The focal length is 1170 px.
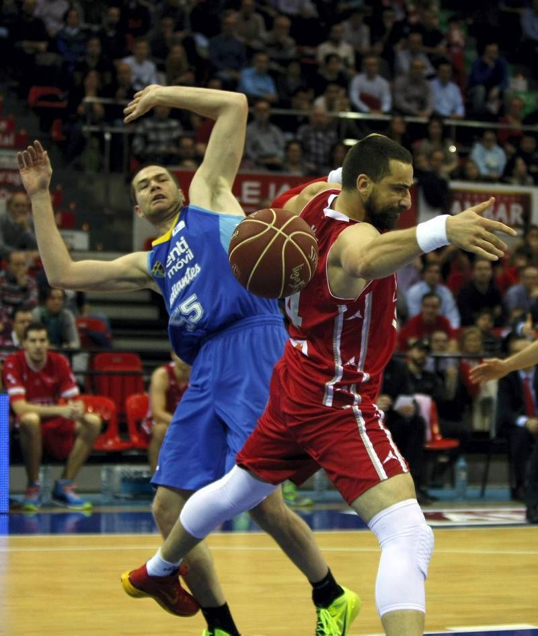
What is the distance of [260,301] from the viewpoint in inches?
201

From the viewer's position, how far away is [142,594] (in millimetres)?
4914

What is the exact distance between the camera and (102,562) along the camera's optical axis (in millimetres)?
7172

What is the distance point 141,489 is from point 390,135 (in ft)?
23.8

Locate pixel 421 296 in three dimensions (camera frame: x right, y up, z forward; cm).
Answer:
(175, 25, 1340)

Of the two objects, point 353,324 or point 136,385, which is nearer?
point 353,324

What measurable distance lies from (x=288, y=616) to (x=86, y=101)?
10.2 meters

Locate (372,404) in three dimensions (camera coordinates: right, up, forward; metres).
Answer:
(0.38, -0.32, 4.26)

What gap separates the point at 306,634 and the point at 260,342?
1.31 meters

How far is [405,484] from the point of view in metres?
4.03

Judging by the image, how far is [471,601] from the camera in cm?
601

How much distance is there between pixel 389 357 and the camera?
4.34 meters

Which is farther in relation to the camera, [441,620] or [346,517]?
[346,517]

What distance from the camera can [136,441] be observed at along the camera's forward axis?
10.9 m

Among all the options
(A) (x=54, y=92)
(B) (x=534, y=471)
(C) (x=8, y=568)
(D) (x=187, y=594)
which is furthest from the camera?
(A) (x=54, y=92)

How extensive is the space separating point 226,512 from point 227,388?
0.61 metres

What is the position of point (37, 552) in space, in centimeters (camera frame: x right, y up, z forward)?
(-150, -152, 757)

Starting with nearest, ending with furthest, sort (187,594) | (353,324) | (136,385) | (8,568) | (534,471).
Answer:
(353,324)
(187,594)
(8,568)
(534,471)
(136,385)

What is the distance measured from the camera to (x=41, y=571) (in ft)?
22.5

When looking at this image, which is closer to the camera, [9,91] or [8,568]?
[8,568]

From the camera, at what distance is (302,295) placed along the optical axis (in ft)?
14.1

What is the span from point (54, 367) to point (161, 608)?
4833mm

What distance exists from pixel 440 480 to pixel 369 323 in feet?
25.9
